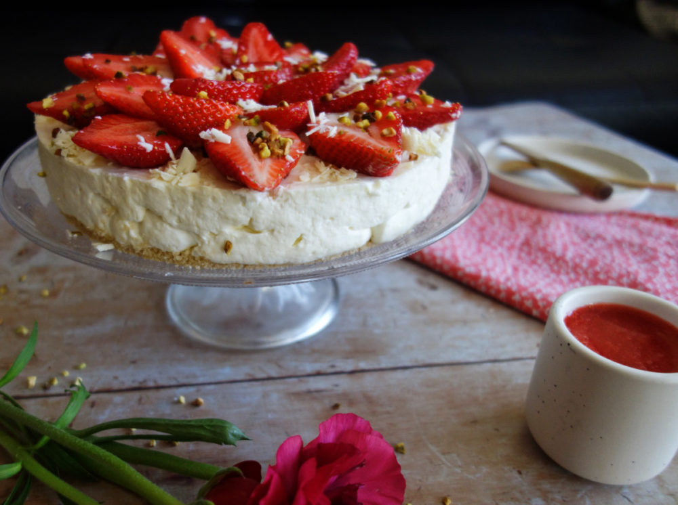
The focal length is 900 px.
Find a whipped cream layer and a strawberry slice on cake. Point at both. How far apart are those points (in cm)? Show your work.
Whipped cream layer: at (238, 210), depth ≈ 43.6 cm
Strawberry slice on cake: at (128, 141), depth ≈ 44.3 cm
Difference across the image ≈ 6.5 cm
Depth difference = 44.3 − 43.6 = 0.7 cm
Distance = √(difference across the image² + depth difference²) = √(6.5² + 0.7²) = 6.5 cm
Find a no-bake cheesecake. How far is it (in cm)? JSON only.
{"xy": [245, 149], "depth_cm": 43.5}
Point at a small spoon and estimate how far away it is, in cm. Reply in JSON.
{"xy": [566, 174], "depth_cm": 65.1}
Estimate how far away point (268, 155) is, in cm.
43.2
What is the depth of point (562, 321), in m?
0.416
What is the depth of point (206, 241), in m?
0.449
